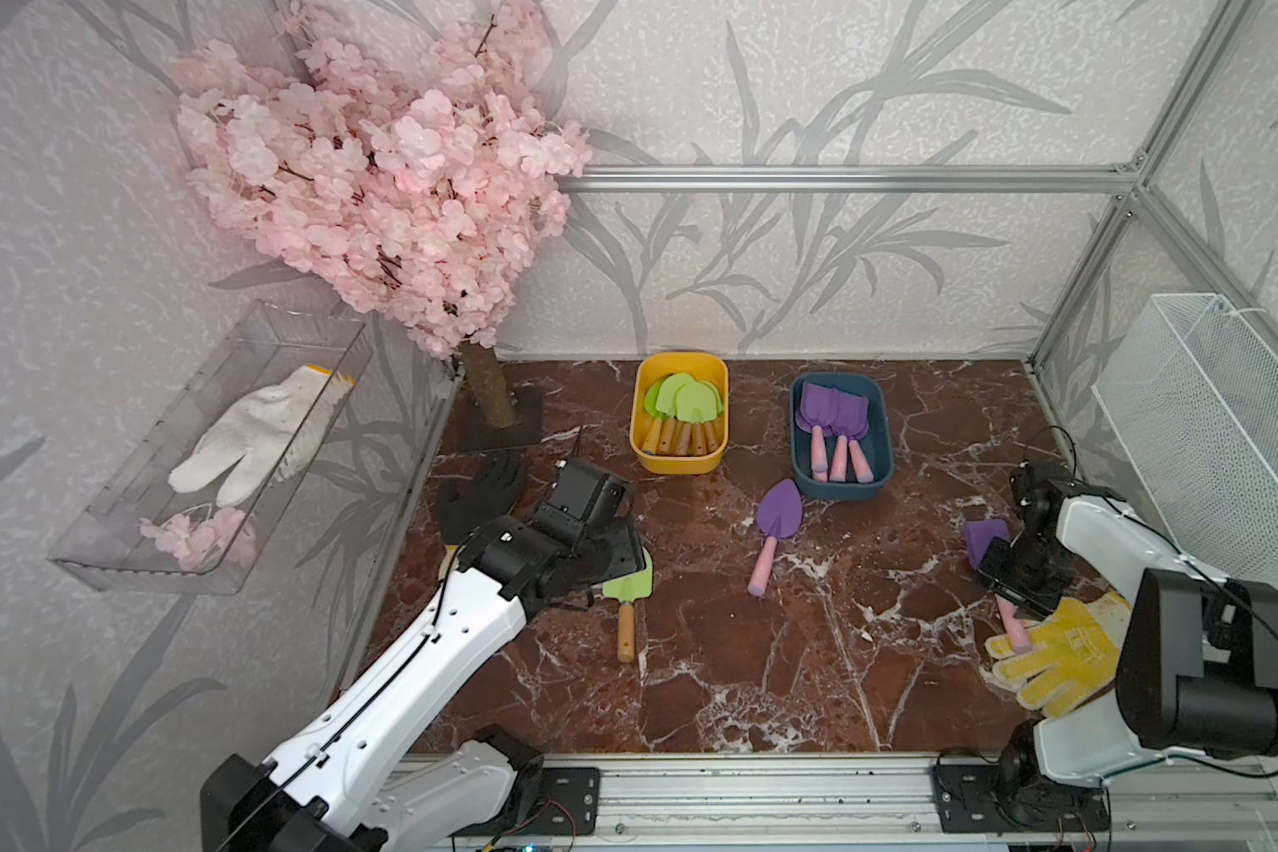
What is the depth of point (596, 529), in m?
0.601
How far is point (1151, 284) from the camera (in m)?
0.976
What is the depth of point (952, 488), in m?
1.047
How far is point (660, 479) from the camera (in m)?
1.056
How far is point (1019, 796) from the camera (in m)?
0.690
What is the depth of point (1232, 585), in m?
0.476
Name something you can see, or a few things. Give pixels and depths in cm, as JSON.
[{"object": "white wire mesh basket", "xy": [1230, 478], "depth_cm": 79.7}]
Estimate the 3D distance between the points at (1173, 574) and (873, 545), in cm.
51.6
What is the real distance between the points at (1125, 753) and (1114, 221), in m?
0.828
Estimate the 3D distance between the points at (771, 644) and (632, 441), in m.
0.387
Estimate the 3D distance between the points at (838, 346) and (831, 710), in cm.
69.5
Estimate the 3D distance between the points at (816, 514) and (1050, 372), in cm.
61.9
